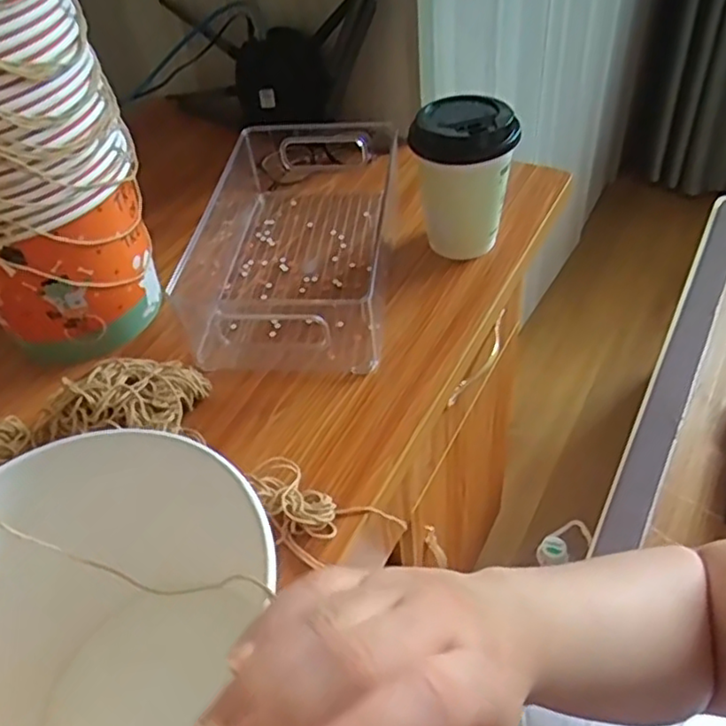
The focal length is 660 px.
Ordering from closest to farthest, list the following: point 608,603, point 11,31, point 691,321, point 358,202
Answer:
point 608,603
point 11,31
point 358,202
point 691,321

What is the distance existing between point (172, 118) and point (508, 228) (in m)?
0.450

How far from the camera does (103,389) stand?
0.448 meters

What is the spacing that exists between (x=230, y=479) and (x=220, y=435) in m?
0.193

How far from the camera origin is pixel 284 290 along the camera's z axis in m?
0.583

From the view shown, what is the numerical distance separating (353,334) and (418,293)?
0.231 feet

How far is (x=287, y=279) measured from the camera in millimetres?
590

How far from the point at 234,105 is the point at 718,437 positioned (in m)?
0.724

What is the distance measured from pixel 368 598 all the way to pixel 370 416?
26.1 cm

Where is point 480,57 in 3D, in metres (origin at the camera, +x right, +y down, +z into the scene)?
(0.151, -0.393, 0.853)

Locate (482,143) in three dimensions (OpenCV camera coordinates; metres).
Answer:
(0.091, -0.168, 0.508)

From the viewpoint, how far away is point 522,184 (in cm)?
69.1

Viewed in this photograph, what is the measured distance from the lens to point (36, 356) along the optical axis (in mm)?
542

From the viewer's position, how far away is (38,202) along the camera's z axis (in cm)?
43.6

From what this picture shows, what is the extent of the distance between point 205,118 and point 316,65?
0.184m

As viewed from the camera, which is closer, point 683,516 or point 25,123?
point 25,123

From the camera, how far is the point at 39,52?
403mm

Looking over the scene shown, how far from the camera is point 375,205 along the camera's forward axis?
0.652 m

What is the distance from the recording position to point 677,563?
0.407 meters

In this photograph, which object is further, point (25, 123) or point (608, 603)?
point (25, 123)

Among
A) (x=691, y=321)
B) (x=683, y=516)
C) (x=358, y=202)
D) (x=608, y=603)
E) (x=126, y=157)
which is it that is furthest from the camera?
(x=691, y=321)

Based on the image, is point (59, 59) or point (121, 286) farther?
point (121, 286)

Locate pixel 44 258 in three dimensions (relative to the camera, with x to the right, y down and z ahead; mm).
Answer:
(-222, -73, 462)
